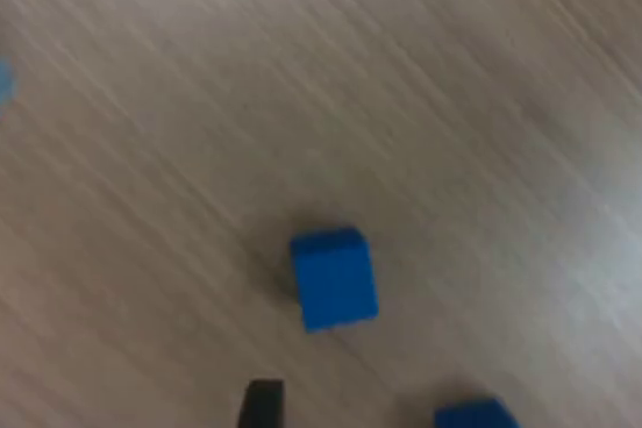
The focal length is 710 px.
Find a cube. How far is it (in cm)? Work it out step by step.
Pixel: (333, 265)
Edge pixels: (296, 284), (372, 271)
Apparent size = √((372 − 296)² + (284 − 271)²) = 77 px
Physical size ≈ 2.5 cm
Depth = focal length × physical size / apparent size = 710 × 2.5 / 77 = 23.1 cm
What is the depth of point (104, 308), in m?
0.250
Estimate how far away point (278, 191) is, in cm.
25.4
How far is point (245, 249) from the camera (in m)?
0.254
